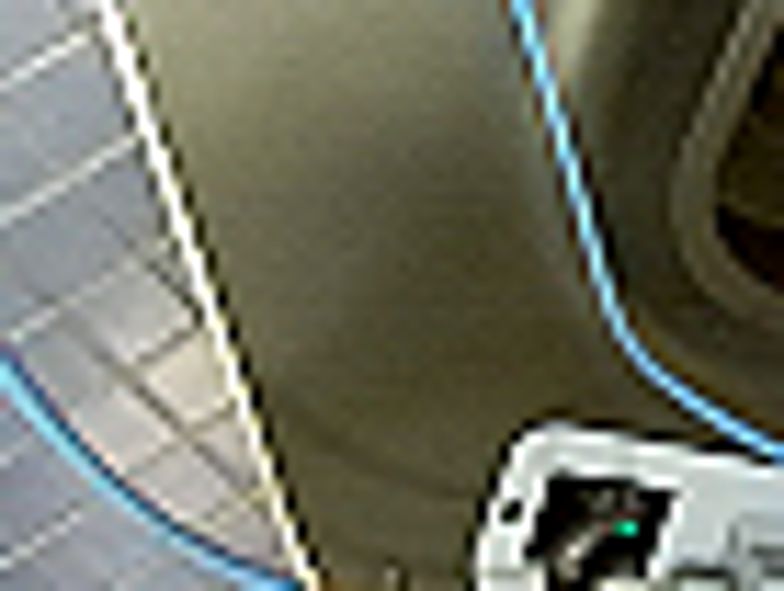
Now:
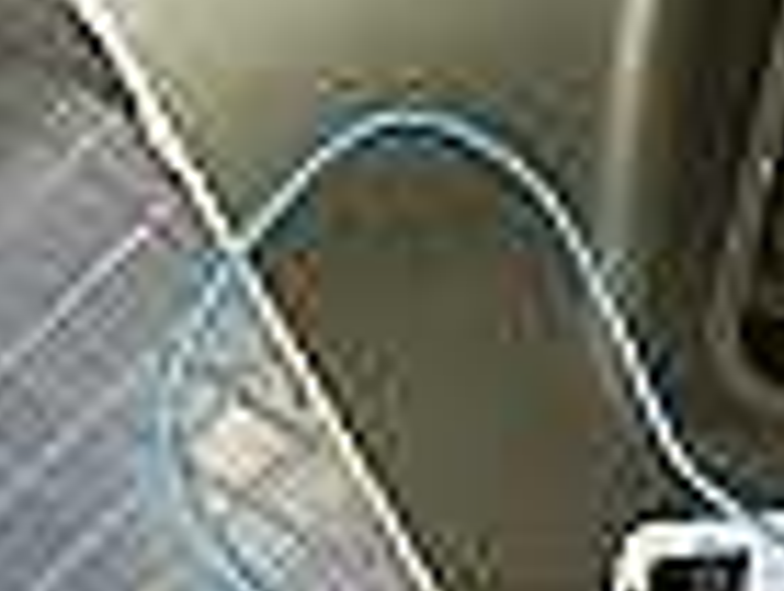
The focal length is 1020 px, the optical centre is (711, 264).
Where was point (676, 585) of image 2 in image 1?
[569, 507]
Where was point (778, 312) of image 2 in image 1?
[757, 220]
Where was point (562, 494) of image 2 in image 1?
[452, 355]
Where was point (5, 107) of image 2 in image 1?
out of view
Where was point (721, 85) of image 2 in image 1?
out of view
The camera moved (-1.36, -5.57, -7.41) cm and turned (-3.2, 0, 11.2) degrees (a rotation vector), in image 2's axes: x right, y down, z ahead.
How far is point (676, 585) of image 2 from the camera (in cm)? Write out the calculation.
Same point in image 1: (569, 507)
Lens distortion: small
Without the rotation = (569, 507) rotated by (3.2, 0, -11.2) degrees = (615, 470)
Shift in y = 470 - 585 = -115 px
Pixels from centre = 470 - 264 = 206 px
Depth = (focal length × move down - pixels from centre × move ahead) / shift = (1020 × (-5.57) - 206 × (-7.41)) / (-115) = (-5681.4 - (-1526.46)) / (-115) = -4154.94 / (-115) = 36.1 cm
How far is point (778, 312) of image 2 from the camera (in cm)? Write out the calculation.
Same point in image 1: (757, 220)
Lens distortion: small
Without the rotation = (757, 220) rotated by (3.2, 0, -11.2) degrees = (742, 155)
Shift in y = 155 - 312 = -157 px
Pixels from centre = 155 - 264 = -109 px
Depth = (focal length × move down - pixels from centre × move ahead) / shift = (1020 × (-5.57) - (-109) × (-7.41)) / (-157) = (-5681.4 - 807.69) / (-157) = -6489.09 / (-157) = 41.3 cm
